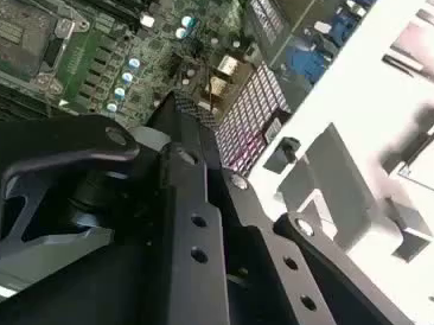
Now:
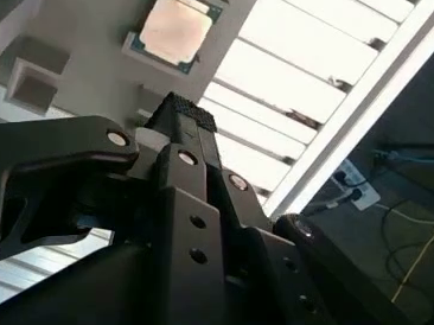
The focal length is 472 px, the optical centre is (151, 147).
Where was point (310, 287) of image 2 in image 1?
on the gripper
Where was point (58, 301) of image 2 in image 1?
on the gripper
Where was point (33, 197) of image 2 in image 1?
on the gripper
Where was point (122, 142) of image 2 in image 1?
on the gripper
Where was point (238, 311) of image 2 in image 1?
on the gripper
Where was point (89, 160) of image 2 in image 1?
on the gripper
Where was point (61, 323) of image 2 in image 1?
on the gripper
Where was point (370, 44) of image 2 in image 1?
out of view
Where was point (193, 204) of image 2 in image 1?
on the gripper
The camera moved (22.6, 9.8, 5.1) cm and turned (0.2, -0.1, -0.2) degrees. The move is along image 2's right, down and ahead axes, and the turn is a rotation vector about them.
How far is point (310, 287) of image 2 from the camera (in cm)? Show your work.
Same point in image 1: it moves with the camera, so can't triangulate
Estimated depth ≈ 9.3 cm
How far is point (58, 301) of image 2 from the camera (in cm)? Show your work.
Same point in image 1: it moves with the camera, so can't triangulate
Estimated depth ≈ 7.2 cm
